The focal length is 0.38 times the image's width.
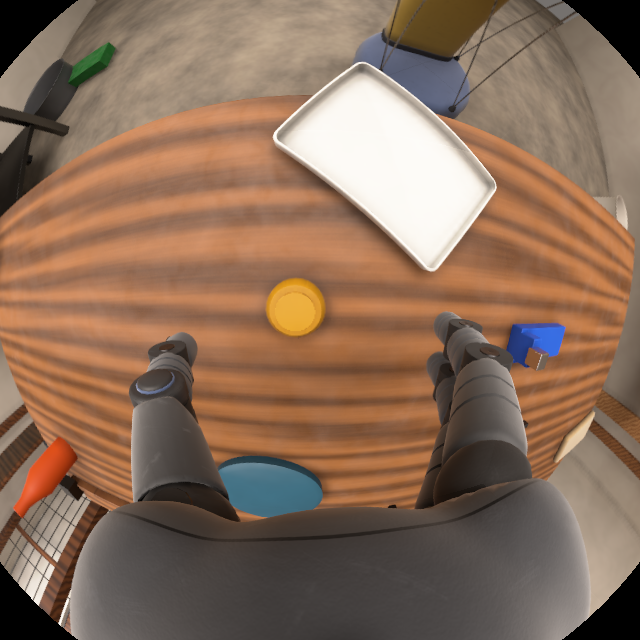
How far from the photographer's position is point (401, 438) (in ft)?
0.99

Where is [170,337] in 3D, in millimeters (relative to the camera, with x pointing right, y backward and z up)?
(-98, -138, -12)

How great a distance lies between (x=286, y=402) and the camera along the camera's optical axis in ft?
0.89

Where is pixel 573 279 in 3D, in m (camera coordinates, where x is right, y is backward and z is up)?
(0.427, -0.241, 0.068)

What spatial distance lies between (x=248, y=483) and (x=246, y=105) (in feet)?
1.57

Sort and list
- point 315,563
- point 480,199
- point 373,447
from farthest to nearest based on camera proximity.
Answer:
point 373,447 → point 480,199 → point 315,563

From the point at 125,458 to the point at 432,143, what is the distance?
68.6cm

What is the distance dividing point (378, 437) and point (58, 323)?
0.53 metres

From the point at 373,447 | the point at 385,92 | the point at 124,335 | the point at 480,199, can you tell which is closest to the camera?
the point at 385,92

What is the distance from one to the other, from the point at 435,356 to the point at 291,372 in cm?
15.5

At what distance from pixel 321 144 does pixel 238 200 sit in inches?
3.75

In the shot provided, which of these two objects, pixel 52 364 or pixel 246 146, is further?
pixel 52 364

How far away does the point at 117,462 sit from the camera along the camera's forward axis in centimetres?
31.5

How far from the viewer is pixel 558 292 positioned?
247 millimetres

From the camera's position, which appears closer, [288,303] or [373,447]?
[288,303]

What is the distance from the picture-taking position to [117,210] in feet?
0.62

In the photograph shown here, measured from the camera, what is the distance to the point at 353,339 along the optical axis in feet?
0.82

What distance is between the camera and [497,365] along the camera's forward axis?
0.07 meters

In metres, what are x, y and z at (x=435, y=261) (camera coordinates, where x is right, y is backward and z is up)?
(0.116, -0.219, 0.059)

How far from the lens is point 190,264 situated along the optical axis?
0.22 meters

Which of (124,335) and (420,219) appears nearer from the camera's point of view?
(420,219)

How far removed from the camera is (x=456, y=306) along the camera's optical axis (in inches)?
9.62

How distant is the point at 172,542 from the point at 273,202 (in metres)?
0.23
